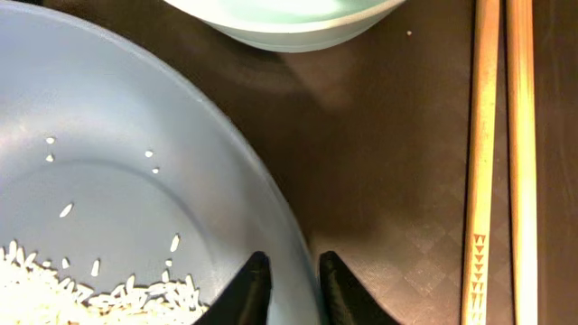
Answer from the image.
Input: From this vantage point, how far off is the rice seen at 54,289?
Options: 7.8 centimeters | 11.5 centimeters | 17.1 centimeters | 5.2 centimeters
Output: 11.5 centimeters
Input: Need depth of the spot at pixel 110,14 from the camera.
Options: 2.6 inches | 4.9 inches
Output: 4.9 inches
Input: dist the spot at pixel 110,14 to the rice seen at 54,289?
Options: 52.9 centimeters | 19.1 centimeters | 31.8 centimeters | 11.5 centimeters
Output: 11.5 centimeters
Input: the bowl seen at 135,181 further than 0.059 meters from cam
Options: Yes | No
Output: Yes
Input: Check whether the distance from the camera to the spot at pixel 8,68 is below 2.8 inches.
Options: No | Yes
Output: No
